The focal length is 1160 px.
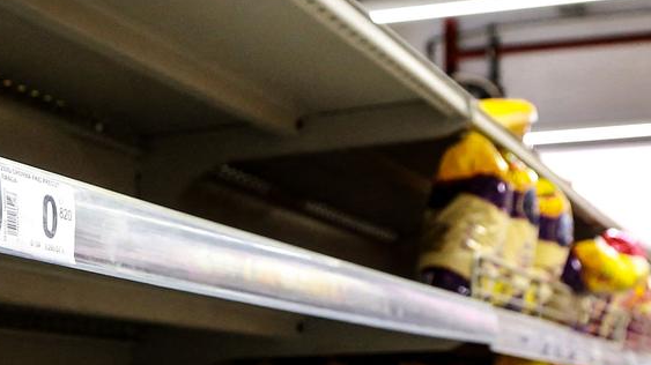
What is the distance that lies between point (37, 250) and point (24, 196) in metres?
0.04

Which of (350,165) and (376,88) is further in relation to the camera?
(350,165)

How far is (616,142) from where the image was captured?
7830 mm

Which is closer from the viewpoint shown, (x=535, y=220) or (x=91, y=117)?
(x=91, y=117)

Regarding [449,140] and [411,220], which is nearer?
[449,140]

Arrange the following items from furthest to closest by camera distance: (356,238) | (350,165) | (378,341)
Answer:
(356,238)
(350,165)
(378,341)

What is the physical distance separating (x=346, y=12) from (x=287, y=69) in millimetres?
285

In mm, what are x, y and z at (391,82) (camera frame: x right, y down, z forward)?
(114, -174, 2022)

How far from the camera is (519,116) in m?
2.73

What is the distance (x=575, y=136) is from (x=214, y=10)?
6162mm

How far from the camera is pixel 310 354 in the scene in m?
2.18

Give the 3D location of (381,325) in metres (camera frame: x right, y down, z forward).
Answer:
(0.08, 0.20, 1.65)

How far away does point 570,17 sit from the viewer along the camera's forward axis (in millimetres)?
7950

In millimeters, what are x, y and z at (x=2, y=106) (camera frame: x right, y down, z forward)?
(-506, -119, 1823)

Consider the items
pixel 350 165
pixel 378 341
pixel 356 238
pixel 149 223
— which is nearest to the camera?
pixel 149 223

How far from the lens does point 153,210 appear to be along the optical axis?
108 centimetres

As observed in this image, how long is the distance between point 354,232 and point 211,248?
6.03ft

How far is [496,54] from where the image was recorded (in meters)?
8.06

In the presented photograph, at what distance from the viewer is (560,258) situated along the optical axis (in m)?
2.60

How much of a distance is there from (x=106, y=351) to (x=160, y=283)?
104 cm

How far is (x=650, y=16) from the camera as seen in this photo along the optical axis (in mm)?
7778

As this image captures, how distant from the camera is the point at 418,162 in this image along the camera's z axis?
8.46 feet

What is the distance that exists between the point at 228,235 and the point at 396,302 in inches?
19.7
